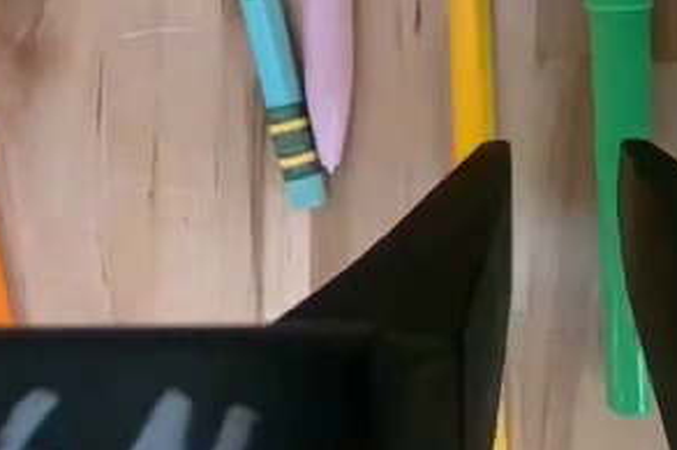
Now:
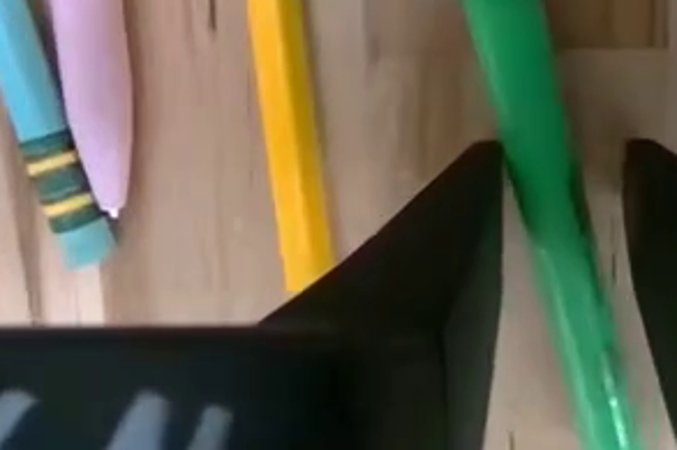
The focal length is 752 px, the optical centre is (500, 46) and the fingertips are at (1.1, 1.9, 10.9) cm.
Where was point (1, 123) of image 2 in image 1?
[249, 96]
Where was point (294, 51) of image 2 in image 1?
[482, 51]
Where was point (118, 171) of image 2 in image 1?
[337, 137]
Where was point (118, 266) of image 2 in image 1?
[325, 213]
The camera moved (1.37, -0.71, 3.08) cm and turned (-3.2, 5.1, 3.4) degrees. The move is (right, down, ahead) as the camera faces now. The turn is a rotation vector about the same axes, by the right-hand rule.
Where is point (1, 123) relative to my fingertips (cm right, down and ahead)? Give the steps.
Same point in image 1: (249, 96)
Lens distortion: small
Corrected for the turn = (249, 96) rotated by (3.2, -5.1, -3.4) degrees = (175, 72)
Parallax in x = 175 - 1 = 174 px
Pixels from centre = 175 - 500 = -325 px
Depth = (focal length * move right - pixels from centre * move ahead) / parallax = (752 * 1.37 - (-325) * 3.08) / 174 = (1030.24 - (-1001)) / 174 = 2031.24 / 174 = 11.7 cm
Right of the camera = (x - centre x) * depth / focal length = (1 - 500) * 11.7 / 752 = -7.8 cm
Down from the camera = (y - centre y) * depth / focal length = (123 - 46) * 11.7 / 752 = 1.2 cm
Offset = (right, down, depth) - fingertips = (-7.8, 1.2, 11.7) - (1.1, 1.9, 10.9) = (-8.9, -0.7, 0.8) cm
Is that point where the fingertips would close? no
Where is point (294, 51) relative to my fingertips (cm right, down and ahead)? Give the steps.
Same point in image 1: (482, 51)
Lens distortion: small
Corrected for the turn = (482, 51) rotated by (3.2, -5.1, -3.4) degrees = (414, 12)
Parallax in x = 414 - 294 = 120 px
Pixels from centre = 414 - 500 = -86 px
Depth = (focal length * move right - pixels from centre * move ahead) / parallax = (752 * 1.37 - (-86) * 3.08) / 120 = (1030.24 - (-264.88)) / 120 = 1295.12 / 120 = 10.8 cm
Right of the camera = (x - centre x) * depth / focal length = (294 - 500) * 10.8 / 752 = -3.0 cm
Down from the camera = (y - centre y) * depth / focal length = (51 - 46) * 10.8 / 752 = 0.1 cm
Offset = (right, down, depth) - fingertips = (-3.0, 0.1, 10.8) - (1.1, 1.9, 10.9) = (-4.1, -1.8, -0.1) cm
Is that point where the fingertips would close? maybe
